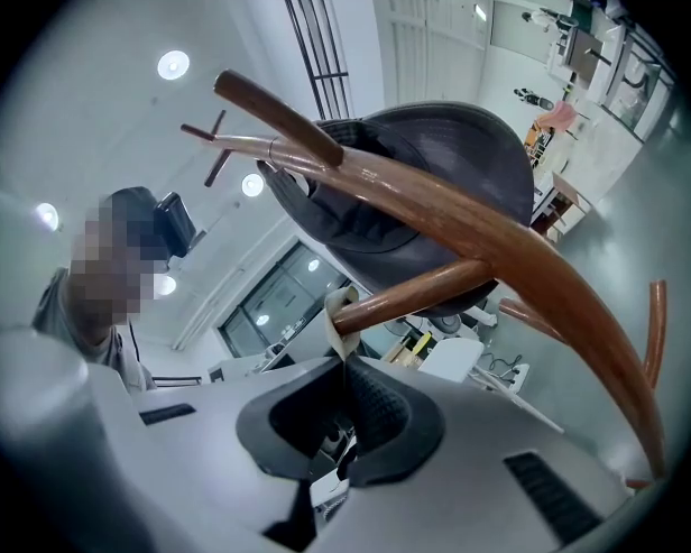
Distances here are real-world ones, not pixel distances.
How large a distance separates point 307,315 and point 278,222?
2584 mm

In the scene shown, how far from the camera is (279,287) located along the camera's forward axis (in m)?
4.434

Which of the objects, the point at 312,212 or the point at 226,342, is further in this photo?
the point at 226,342

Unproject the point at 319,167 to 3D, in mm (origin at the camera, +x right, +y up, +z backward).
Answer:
(-20, 81, -114)

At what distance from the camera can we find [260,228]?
442.0cm

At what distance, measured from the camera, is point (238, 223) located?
399.2 centimetres

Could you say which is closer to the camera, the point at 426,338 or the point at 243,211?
the point at 426,338

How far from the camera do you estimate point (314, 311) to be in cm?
390.1

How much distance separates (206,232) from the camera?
2870mm

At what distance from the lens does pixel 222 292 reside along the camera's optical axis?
3.996 meters

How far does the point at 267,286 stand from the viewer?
14.853 ft

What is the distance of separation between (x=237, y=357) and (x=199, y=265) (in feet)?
8.459

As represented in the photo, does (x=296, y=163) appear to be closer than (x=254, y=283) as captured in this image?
Yes

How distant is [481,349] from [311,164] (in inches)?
29.87

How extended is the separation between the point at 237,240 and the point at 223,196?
1.179 m

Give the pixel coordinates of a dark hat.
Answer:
[436,162]

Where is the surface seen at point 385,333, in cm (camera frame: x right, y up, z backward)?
(83.1, -119.9, -339.6)

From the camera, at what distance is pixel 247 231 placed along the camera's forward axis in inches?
165.55
